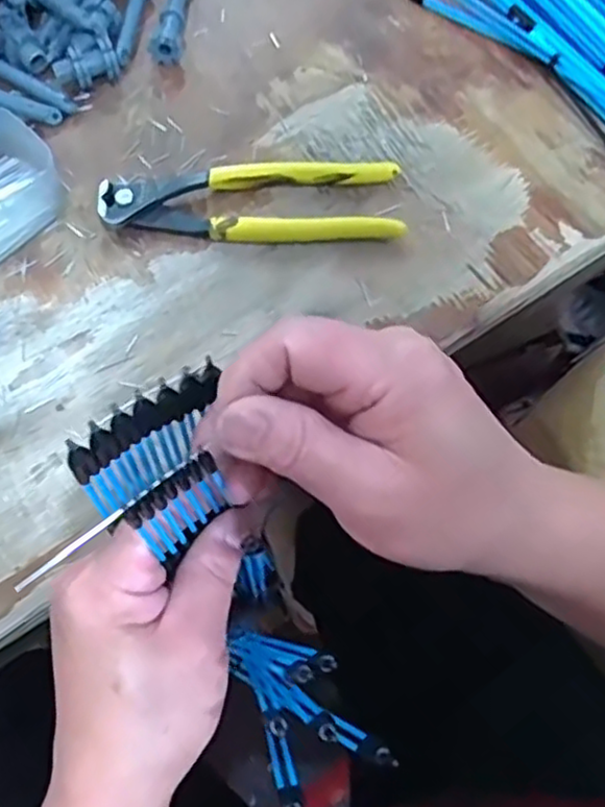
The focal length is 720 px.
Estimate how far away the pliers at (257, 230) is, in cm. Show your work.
Opposite edges: (101, 220), (400, 220)
Actual size across the view ≈ 16.4 cm
Size in pixels = 400 - 101 = 299 px
Distance from the camera = focal length * actual size / size in pixels = 720 * 16.4 / 299 = 39.5 cm
